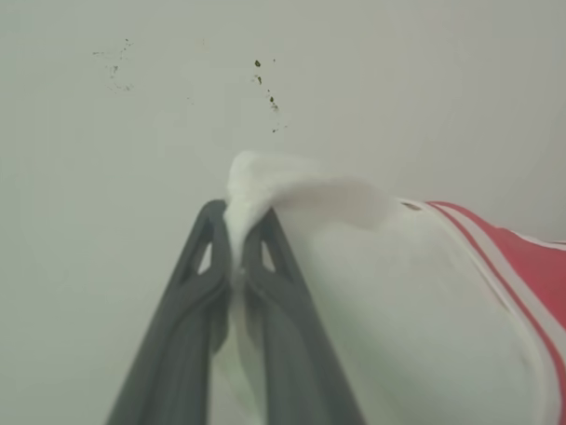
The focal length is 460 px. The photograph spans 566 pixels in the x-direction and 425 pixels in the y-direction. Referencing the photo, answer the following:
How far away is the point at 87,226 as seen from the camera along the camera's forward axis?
334mm

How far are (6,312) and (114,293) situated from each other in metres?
0.079

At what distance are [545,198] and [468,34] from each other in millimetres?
138

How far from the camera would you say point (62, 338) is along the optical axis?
1.100 ft

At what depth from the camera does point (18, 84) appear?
1.027ft

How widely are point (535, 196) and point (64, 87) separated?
1.178 ft

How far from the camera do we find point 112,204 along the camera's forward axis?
1.103ft

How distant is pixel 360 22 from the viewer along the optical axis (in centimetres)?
35.5

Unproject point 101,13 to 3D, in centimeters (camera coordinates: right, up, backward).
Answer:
(-13.4, 14.8, -32.0)

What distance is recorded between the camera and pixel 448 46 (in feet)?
1.171

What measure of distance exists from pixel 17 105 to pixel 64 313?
15.8 centimetres

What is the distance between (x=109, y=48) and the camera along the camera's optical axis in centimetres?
32.4

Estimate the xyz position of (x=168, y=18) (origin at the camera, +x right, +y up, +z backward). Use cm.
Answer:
(-8.6, 14.8, -33.0)

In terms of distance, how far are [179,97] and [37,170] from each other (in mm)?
118

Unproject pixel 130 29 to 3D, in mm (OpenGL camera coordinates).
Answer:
(-114, 138, -326)

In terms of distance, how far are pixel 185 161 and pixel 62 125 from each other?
0.094 m

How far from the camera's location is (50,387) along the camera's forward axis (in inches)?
13.28

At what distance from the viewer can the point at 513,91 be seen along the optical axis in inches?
14.29
